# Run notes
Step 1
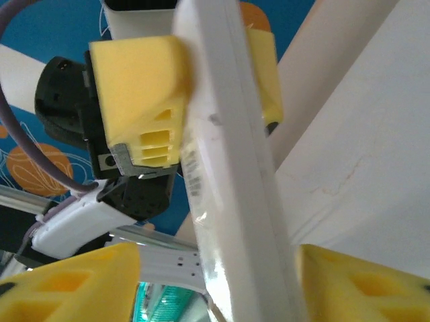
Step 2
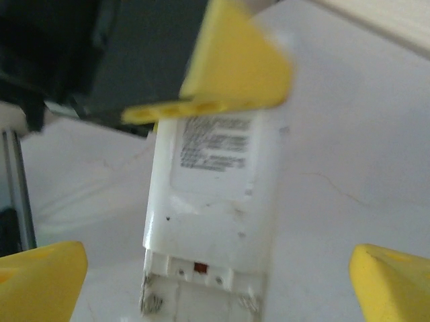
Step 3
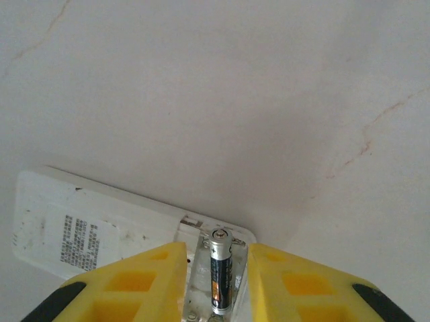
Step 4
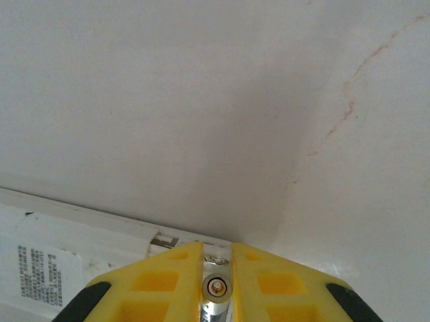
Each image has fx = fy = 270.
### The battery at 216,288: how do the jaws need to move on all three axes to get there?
0.0 cm left; 0.7 cm down; 0.8 cm back

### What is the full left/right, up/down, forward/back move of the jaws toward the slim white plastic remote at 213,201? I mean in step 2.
0.1 cm left; 1.3 cm up; 1.4 cm forward

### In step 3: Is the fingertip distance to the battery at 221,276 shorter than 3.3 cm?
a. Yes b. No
a

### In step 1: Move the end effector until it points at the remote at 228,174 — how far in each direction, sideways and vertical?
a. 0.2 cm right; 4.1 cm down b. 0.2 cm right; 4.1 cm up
b

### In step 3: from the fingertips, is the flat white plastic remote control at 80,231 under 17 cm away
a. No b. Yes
b

